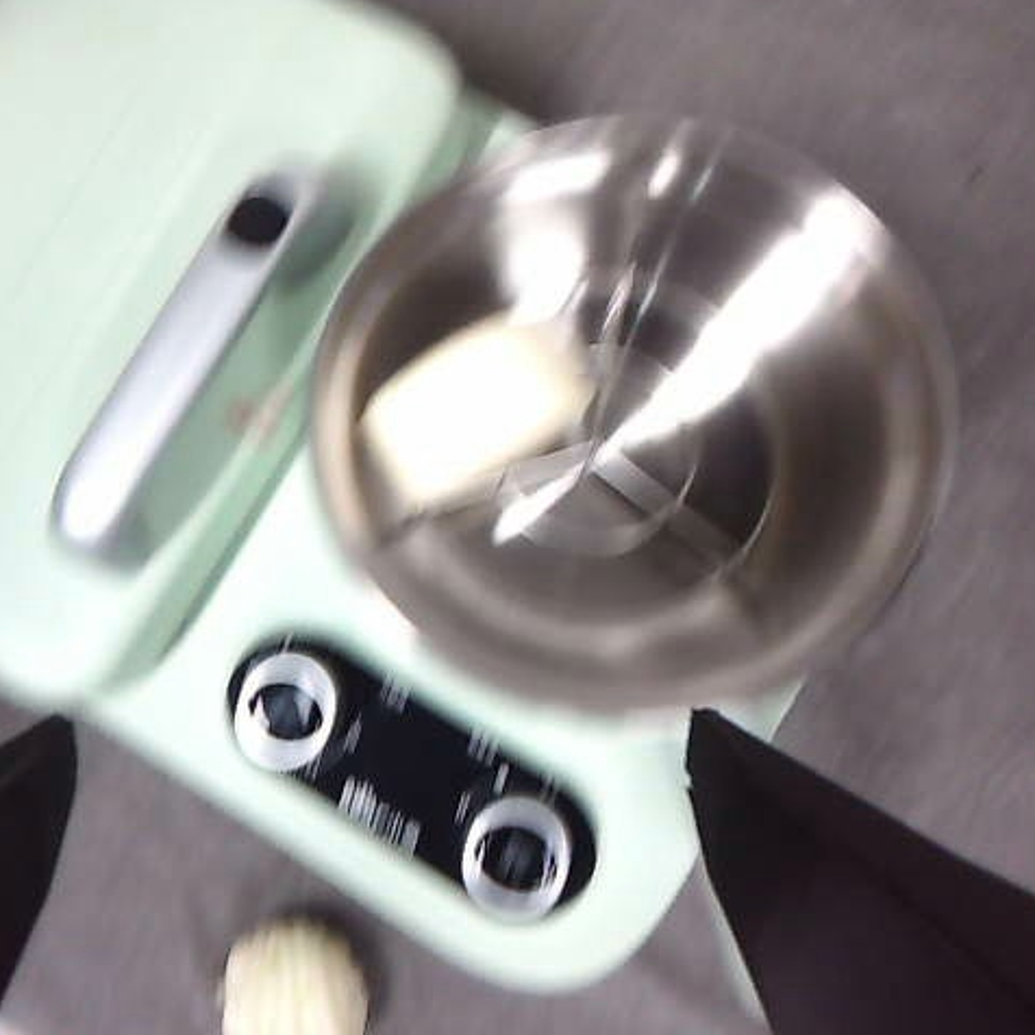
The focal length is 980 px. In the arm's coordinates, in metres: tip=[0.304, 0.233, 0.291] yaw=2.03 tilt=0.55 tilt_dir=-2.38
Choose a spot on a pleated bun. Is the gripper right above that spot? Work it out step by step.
Pleated bun: pixel (294, 981)
Where the gripper would land: (492, 696)
Gap right in the image ≈ -0.074 m
Gap up in the image ≈ -0.102 m
Image right, in the arm's axes = (cos(yaw), sin(yaw)) = (cos(2.03), sin(2.03)) = (-0.443, 0.896)
Image up, in the arm's axes = (-sin(yaw), cos(yaw)) = (-0.896, -0.443)
Move = gap right · image right + gap up · image up = -0.074 · (-0.443, 0.896) + (-0.102) · (-0.896, -0.443) = (0.124, -0.021) m
Target = tip + move = (0.304, 0.233) + (0.124, -0.021) = (0.428, 0.212) m
Distance to move = √(0.124² + (-0.021)²) = 0.126 m
Lined up (within 0.02 m)? 0.126 ≥ 0.02, so no
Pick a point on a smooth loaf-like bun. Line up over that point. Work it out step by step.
Smooth loaf-like bun: pixel (472, 407)
Where the gripper would land: (492, 696)
Gap right in the image ≈ 0.000 m
Gap up in the image ≈ 0.077 m
Image right, in the arm's axes = (cos(yaw), sin(yaw)) = (cos(2.03), sin(2.03)) = (-0.443, 0.896)
Image up, in the arm's axes = (-sin(yaw), cos(yaw)) = (-0.896, -0.443)
Move = gap right · image right + gap up · image up = 0.000 · (-0.443, 0.896) + 0.077 · (-0.896, -0.443) = (-0.069, -0.034) m
Target = tip + move = (0.304, 0.233) + (-0.069, -0.034) = (0.235, 0.199) m
Distance to move = √((-0.069)² + (-0.034)²) = 0.077 m
Lined up before the move (within 0.02 m)? 0.077 ≥ 0.02, so no
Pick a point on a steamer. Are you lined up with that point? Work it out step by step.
Steamer: pixel (799, 538)
Where the gripper would land: (492, 696)
Gap right in the image ≈ 0.082 m
Gap up in the image ≈ 0.043 m
Image right, in the arm's axes = (cos(yaw), sin(yaw)) = (cos(2.03), sin(2.03)) = (-0.443, 0.896)
Image up, in the arm's axes = (-sin(yaw), cos(yaw)) = (-0.896, -0.443)
Move = gap right · image right + gap up · image up = 0.082 · (-0.443, 0.896) + 0.043 · (-0.896, -0.443) = (-0.075, 0.054) m
Target = tip + move = (0.304, 0.233) + (-0.075, 0.054) = (0.229, 0.287) m
Distance to move = √((-0.075)² + 0.054²) = 0.092 m
Lined up (within 0.02 m)? 0.092 ≥ 0.02, so no
